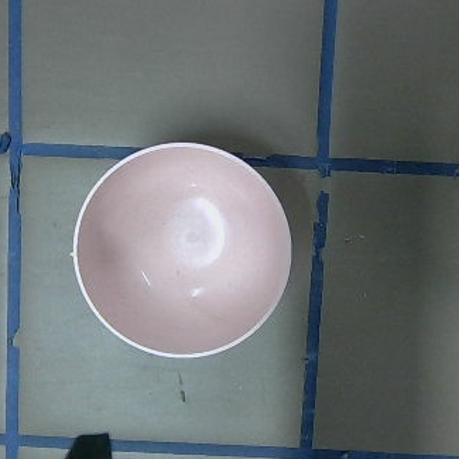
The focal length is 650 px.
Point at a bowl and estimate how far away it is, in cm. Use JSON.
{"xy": [182, 233], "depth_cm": 50.8}
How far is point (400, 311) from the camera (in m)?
0.521
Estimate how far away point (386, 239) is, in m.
0.514
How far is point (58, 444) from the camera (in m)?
0.533
